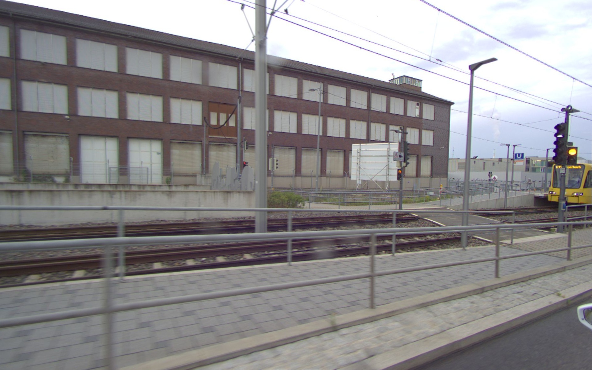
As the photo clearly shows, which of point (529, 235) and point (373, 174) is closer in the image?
point (529, 235)

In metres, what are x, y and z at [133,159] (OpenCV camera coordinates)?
(-17.21, -2.76, 31.74)

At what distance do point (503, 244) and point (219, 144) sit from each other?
32117 millimetres

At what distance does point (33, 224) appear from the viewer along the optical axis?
973 cm

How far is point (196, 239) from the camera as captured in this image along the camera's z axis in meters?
8.42

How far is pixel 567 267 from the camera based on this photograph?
5.20 m

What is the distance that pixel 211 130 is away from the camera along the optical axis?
3507 centimetres

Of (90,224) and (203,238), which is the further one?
(90,224)

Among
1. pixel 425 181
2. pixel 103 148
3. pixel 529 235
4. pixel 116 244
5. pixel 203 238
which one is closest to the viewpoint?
pixel 116 244

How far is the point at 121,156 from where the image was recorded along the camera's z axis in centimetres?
3090

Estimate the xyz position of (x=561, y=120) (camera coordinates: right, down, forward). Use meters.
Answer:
(9.26, -2.26, 10.68)

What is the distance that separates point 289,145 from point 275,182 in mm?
5170

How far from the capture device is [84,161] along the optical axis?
29789 millimetres

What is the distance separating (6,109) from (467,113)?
118 ft

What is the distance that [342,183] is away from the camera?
148 ft

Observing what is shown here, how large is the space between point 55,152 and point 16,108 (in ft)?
14.7

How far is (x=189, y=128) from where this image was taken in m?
33.8

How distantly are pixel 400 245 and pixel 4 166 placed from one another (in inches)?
1371

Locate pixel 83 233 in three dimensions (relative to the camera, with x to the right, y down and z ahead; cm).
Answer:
(-580, 120, 822)

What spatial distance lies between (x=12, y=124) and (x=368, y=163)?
31.6m

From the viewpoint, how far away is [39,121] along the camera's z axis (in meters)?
27.8

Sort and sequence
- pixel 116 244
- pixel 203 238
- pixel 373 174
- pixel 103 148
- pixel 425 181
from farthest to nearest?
pixel 425 181
pixel 103 148
pixel 373 174
pixel 203 238
pixel 116 244

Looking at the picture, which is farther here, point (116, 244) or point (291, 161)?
point (291, 161)
